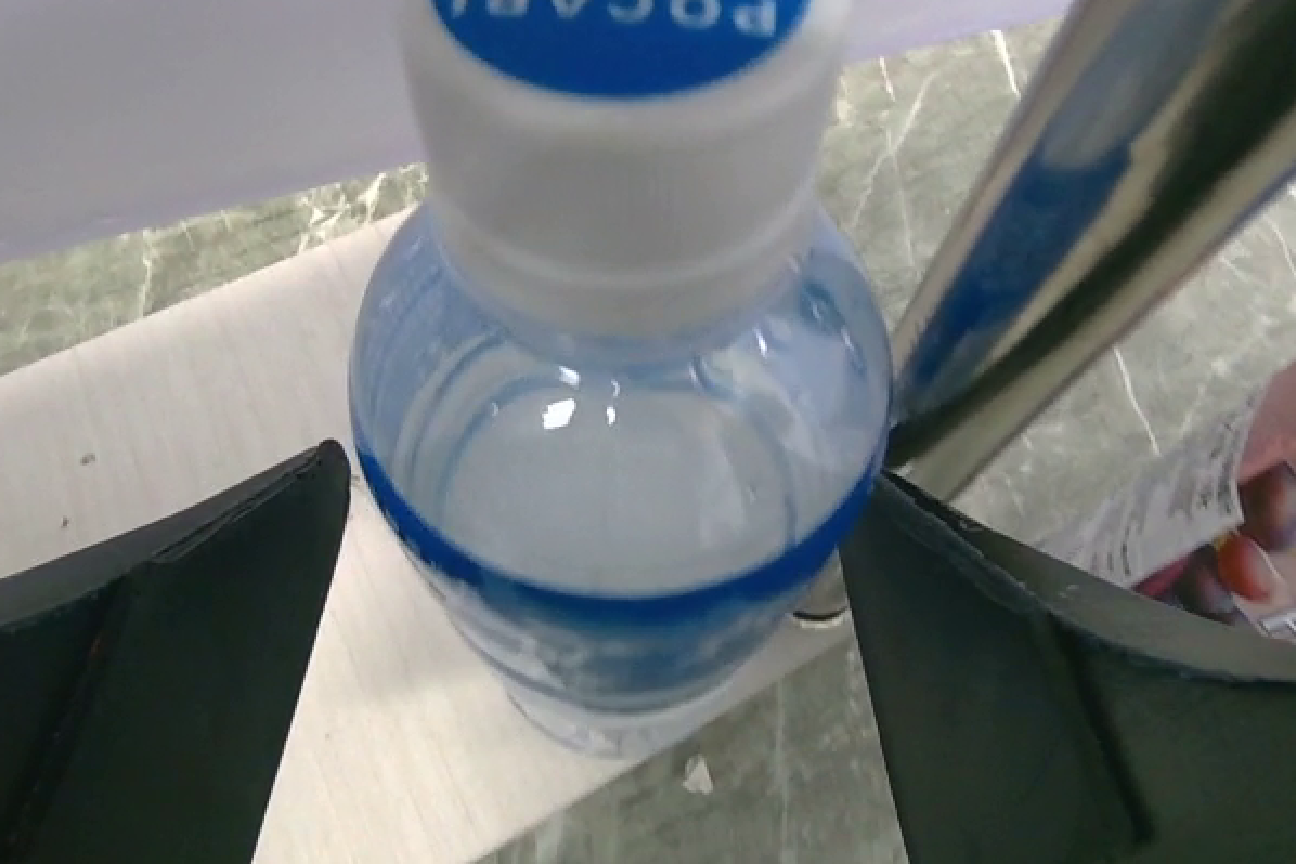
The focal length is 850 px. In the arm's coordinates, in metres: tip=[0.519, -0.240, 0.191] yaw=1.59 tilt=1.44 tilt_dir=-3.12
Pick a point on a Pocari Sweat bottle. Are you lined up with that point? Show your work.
Pocari Sweat bottle: pixel (620, 360)
Where the gripper would land if lowered vertically: (600, 685)
Error right in the picture ≈ 0.005 m
Error up in the picture ≈ -0.025 m, ignoring height (the point only appears above the landing spot because of the viewpoint)
Picture right, in the arm's axes = (cos(yaw), sin(yaw)) = (cos(1.59), sin(1.59)) = (-0.019, 1.000)
Picture up, in the arm's axes = (-sin(yaw), cos(yaw)) = (-1.000, -0.019)
Move = error right × picture right + error up × picture up = 0.005 × (-0.019, 1.000) + (-0.025) × (-1.000, -0.019) = (0.025, 0.005) m
Goal = tip + move = (0.519, -0.240) + (0.025, 0.005) = (0.544, -0.235) m
Length of the move = √(0.025² + 0.005²) = 0.025 m
Lined up (within 0.02 m)? 0.025 ≥ 0.02, so no
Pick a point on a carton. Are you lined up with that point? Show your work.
Carton: pixel (1214, 533)
Where the gripper would land if lowered vertically: (600, 685)
Error right in the picture ≈ 0.126 m
Error up in the picture ≈ 0.002 m
Picture right, in the arm's axes = (cos(yaw), sin(yaw)) = (cos(1.59), sin(1.59)) = (-0.019, 1.000)
Picture up, in the arm's axes = (-sin(yaw), cos(yaw)) = (-1.000, -0.019)
Move = error right × picture right + error up × picture up = 0.126 × (-0.019, 1.000) + 0.002 × (-1.000, -0.019) = (-0.004, 0.126) m
Goal = tip + move = (0.519, -0.240) + (-0.004, 0.126) = (0.515, -0.114) m
Length of the move = √((-0.004)² + 0.126²) = 0.126 m
Lined up (within 0.02 m)? 0.126 ≥ 0.02, so no
